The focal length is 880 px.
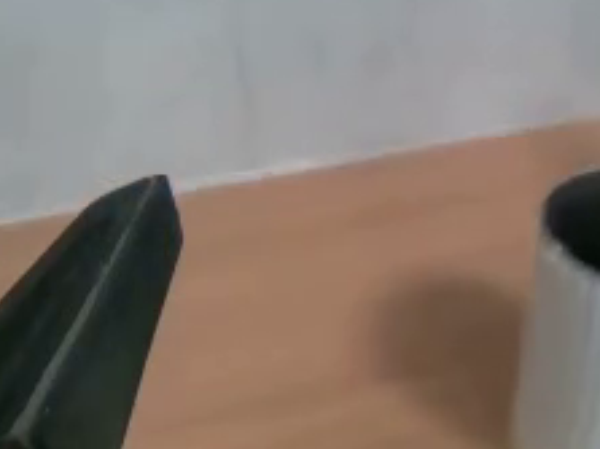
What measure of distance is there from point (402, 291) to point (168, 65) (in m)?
0.31

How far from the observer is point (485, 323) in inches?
28.64

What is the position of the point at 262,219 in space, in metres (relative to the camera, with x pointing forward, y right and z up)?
(0.875, -0.033, 0.006)

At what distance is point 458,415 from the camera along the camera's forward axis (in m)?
0.65

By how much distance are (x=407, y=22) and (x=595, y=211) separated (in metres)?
0.44

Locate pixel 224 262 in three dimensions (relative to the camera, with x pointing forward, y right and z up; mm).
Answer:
(820, -65, -34)

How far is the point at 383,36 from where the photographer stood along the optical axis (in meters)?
0.91

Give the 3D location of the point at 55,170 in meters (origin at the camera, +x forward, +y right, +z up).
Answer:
(0.891, -0.231, 0.052)

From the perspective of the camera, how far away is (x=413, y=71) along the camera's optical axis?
3.084 ft

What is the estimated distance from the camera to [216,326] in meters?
0.75

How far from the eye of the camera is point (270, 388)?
68.4cm

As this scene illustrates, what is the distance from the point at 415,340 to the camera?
28.25 inches

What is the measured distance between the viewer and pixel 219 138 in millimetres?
922

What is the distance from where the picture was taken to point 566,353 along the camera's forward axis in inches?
19.37

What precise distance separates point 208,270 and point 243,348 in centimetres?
11.3

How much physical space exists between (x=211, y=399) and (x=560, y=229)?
31.0cm

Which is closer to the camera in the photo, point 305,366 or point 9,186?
point 305,366

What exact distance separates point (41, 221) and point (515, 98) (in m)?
0.53

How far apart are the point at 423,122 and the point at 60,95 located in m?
0.38

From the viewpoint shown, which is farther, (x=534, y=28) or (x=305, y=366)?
(x=534, y=28)
